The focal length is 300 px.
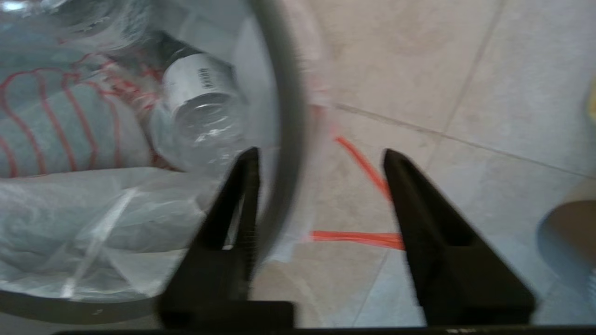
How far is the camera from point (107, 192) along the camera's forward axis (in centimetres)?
21.8

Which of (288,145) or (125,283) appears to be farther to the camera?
(125,283)

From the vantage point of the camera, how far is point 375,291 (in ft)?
1.72

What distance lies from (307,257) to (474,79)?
0.36m

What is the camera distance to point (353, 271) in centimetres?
50.9

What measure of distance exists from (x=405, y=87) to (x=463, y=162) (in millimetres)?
143

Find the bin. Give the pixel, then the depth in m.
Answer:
[291, 116], 0.137 m

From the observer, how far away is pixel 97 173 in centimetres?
22.3

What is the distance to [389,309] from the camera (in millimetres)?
540

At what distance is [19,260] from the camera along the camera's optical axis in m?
0.18

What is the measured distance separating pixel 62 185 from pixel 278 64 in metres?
0.18

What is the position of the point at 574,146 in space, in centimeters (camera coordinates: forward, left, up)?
(42.1, -39.1, 3.1)

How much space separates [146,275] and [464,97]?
1.354 feet

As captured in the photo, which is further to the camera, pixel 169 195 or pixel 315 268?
pixel 315 268

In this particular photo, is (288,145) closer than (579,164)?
Yes

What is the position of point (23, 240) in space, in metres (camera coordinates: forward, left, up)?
(0.188, 0.173, -0.045)

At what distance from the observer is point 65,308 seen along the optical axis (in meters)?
0.19

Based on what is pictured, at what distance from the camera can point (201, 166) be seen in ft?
0.81
